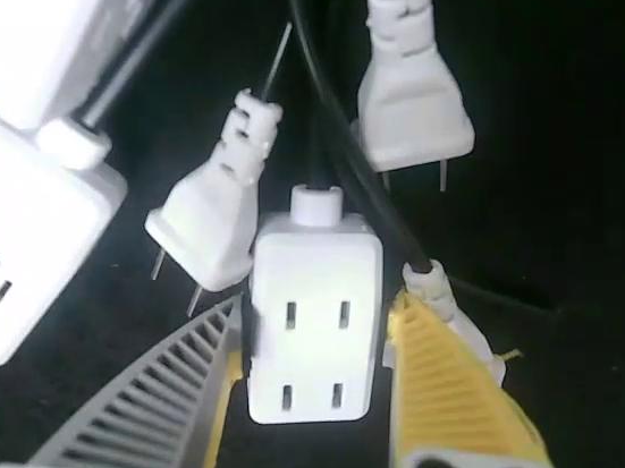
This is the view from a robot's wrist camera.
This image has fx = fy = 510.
Q: The white outlet socket at (313, 346) from point (337, 281), distance?
A: roughly 18 millimeters
Q: Distance between point (588, 30) and point (456, 135) please
A: roughly 40 millimeters
Q: Point (28, 292) from point (531, 460), distance?
A: roughly 104 millimeters
Q: Depth of the white outlet socket at (313, 346) from the viewer?
A: roughly 123 millimeters
Q: Depth reading at point (531, 460)?
A: roughly 76 millimeters
Q: Find the depth of point (456, 135).
A: roughly 103 millimeters
